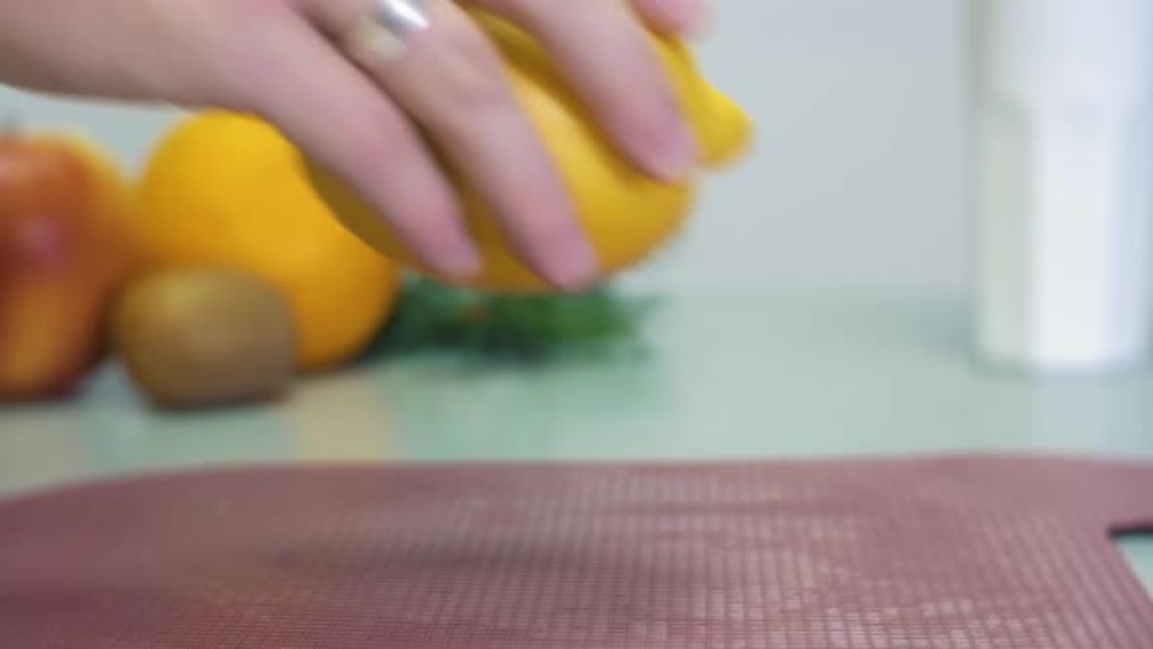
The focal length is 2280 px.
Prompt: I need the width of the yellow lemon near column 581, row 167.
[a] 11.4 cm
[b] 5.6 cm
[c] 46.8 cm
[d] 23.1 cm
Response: b

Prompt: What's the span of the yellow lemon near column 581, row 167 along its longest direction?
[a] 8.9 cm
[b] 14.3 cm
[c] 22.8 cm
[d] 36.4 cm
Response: a

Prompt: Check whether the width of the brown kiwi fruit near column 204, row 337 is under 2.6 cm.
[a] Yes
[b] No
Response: b

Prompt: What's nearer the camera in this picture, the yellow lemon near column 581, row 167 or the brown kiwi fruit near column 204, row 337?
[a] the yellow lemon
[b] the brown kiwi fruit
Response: a

